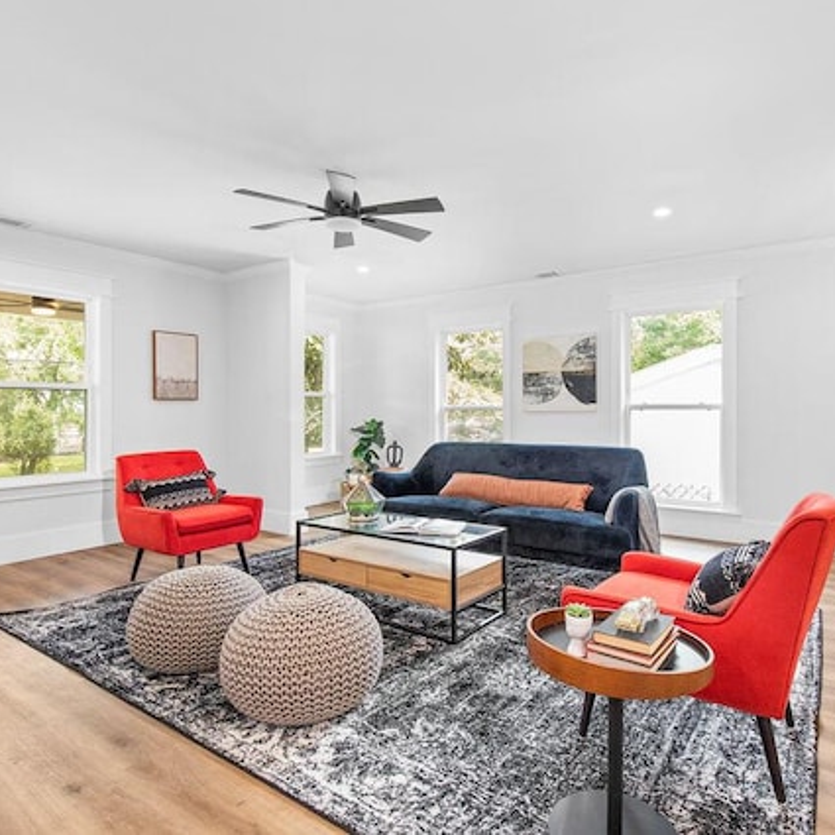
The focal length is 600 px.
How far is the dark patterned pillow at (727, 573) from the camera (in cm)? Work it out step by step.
Opposite edges: (755, 540), (700, 614)
Real size ≈ 31.7 cm
Size in pixels = √((755 - 700)² + (614 - 540)²) = 92 px
Depth = focal length · real size / size in pixels = 600 · 31.7 / 92 = 206.7 cm
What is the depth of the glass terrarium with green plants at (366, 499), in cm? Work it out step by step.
Opposite edges: (363, 476), (363, 522)
Real size ≈ 30.5 cm
Size in pixels = 522 - 476 = 46 px
Depth = focal length · real size / size in pixels = 600 · 30.5 / 46 = 397.8 cm
